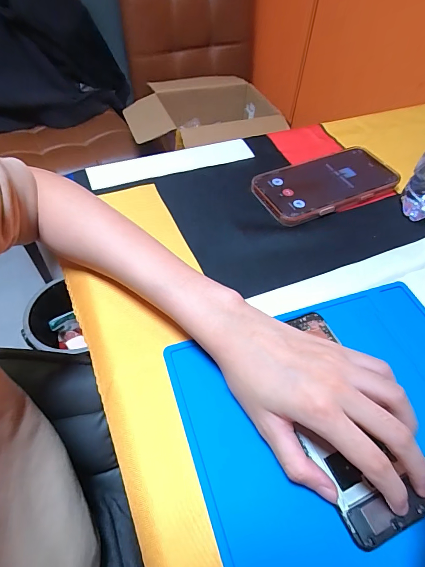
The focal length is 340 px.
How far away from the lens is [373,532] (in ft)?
0.63

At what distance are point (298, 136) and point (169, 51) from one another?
0.82 metres

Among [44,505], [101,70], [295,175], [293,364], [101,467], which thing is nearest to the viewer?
[293,364]

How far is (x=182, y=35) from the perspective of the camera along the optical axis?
1.07m

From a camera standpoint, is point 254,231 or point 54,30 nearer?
point 254,231

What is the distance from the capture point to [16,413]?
309 mm

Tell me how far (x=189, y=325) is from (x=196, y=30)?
3.745ft

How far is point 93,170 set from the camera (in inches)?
16.65

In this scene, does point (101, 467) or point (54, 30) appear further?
point (54, 30)

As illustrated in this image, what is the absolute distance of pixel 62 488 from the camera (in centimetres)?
33.0

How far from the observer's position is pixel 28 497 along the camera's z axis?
30.7 cm

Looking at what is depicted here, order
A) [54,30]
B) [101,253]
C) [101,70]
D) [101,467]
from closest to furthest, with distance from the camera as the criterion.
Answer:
[101,253] → [101,467] → [54,30] → [101,70]

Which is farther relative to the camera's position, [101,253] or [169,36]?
[169,36]

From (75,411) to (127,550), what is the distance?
0.556 ft

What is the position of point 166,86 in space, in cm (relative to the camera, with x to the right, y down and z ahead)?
(-13.2, -56.2, 100.8)

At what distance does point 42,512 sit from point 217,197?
35.8 centimetres

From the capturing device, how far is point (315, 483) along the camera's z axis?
20.0 centimetres

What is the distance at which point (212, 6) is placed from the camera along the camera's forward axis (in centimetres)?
102.8

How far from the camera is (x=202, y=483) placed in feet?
0.70

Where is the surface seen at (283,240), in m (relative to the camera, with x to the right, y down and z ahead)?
(0.072, -0.044, 0.350)

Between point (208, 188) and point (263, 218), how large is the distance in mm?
78

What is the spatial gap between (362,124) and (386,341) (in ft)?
1.15

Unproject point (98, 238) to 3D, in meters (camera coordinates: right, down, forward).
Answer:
(-0.091, -0.036, 0.279)
